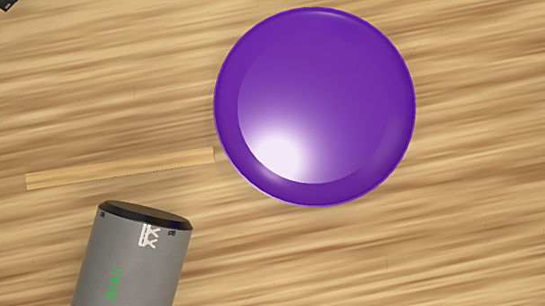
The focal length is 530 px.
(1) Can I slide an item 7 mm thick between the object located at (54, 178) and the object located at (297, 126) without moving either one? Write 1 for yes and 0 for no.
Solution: 1
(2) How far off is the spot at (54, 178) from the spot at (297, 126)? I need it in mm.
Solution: 187
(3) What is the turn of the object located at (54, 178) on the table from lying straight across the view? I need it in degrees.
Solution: 8
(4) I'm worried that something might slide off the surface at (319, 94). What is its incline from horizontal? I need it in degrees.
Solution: 0
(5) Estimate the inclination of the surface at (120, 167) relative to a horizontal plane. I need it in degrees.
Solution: 0
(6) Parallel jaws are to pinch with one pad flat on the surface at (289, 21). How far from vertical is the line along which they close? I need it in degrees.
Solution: 30
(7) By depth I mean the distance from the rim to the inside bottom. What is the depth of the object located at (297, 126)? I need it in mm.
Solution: 10
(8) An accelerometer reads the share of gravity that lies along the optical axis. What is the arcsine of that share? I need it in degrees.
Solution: 86
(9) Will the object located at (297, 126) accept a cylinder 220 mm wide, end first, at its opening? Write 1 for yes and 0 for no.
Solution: 0
